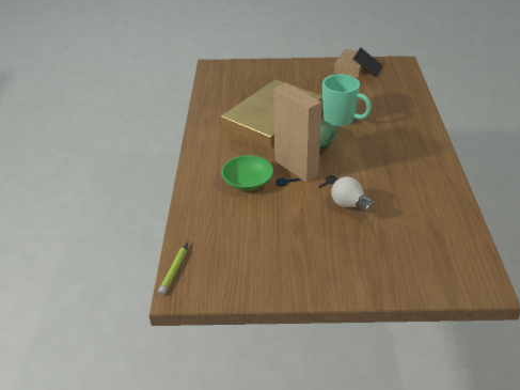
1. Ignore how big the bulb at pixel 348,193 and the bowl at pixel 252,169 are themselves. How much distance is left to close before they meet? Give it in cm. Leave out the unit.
12
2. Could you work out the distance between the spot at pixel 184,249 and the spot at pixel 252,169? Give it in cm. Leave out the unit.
25
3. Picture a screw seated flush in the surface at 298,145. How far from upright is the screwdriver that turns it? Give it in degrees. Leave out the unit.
90
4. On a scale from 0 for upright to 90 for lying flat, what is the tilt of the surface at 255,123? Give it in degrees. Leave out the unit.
89
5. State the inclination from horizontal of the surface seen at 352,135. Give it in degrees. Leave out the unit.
0
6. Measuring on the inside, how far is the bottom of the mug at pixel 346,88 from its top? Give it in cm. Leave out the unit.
9
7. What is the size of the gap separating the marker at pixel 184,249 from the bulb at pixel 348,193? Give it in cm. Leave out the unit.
27
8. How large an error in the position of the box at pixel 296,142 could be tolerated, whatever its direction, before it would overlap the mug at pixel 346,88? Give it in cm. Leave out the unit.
14
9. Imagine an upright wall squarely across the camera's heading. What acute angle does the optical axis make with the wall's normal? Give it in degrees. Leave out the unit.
40
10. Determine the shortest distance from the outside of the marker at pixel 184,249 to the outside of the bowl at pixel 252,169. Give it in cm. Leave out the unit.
15
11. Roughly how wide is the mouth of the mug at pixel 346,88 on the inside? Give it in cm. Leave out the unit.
7
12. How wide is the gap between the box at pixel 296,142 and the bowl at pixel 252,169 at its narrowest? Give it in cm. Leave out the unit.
3
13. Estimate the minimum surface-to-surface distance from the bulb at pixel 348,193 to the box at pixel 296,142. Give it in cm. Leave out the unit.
7
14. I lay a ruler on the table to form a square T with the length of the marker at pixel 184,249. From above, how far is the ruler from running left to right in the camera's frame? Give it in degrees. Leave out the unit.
17
